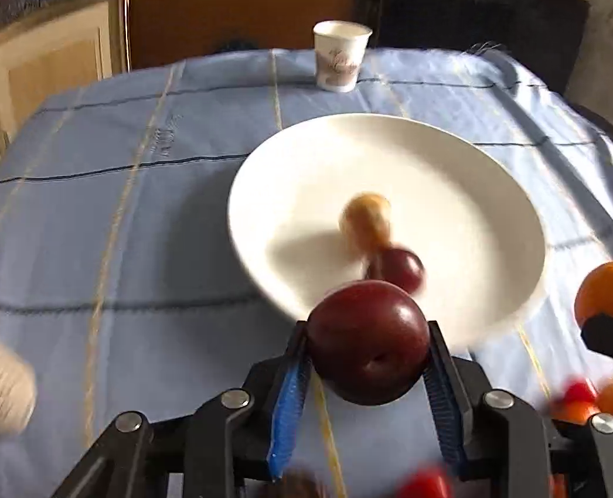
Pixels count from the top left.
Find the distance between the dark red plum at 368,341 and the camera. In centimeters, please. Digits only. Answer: 9.4
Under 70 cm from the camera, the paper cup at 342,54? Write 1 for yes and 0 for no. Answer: 1
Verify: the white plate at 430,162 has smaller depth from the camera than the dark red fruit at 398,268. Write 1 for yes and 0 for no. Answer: 0
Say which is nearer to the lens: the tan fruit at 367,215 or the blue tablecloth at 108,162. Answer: tan fruit
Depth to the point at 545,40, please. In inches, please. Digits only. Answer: 42.3
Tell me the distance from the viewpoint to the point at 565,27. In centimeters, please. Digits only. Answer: 102.1
